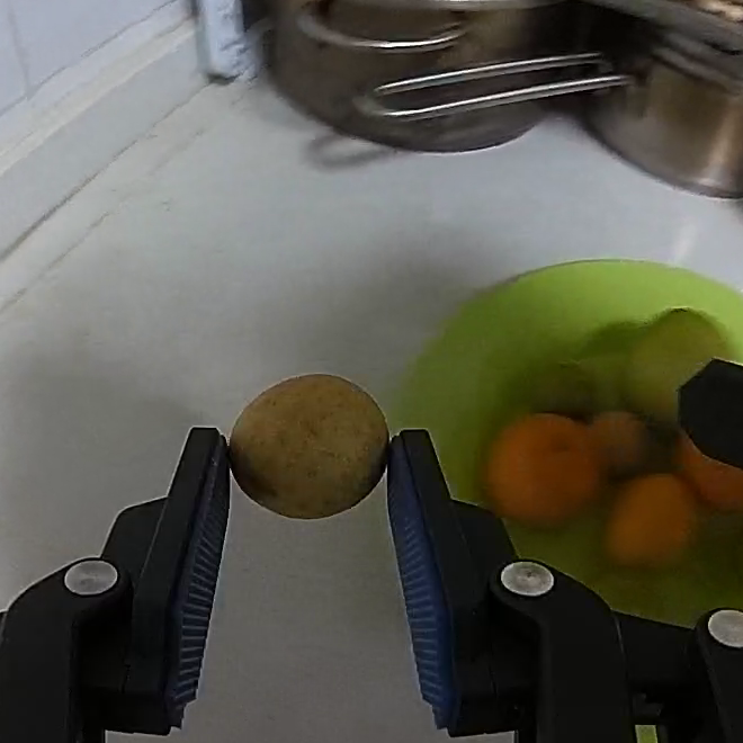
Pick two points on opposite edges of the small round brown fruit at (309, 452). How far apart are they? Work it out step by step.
True size ≈ 2.5 cm
Edges: (309, 375), (309, 518)
Size in the image = 518 − 375 = 143 px
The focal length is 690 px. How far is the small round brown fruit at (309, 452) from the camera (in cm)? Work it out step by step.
Distance = focal length × true size / size in the image = 690 × 2.5 / 143 = 12.1 cm
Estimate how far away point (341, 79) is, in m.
0.369
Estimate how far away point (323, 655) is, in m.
0.206
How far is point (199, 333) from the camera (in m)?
0.305
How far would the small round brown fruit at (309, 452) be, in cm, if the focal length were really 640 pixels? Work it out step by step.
Distance = focal length × true size / size in the image = 640 × 2.5 / 143 = 11.2 cm
